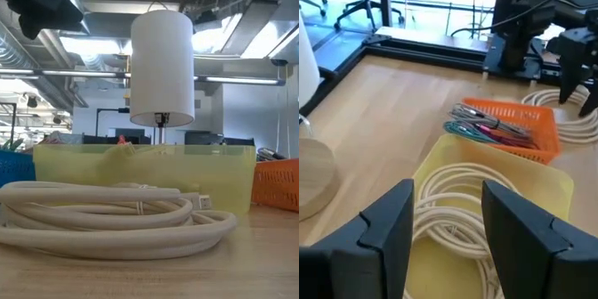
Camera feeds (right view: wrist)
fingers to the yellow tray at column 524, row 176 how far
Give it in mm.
317 mm
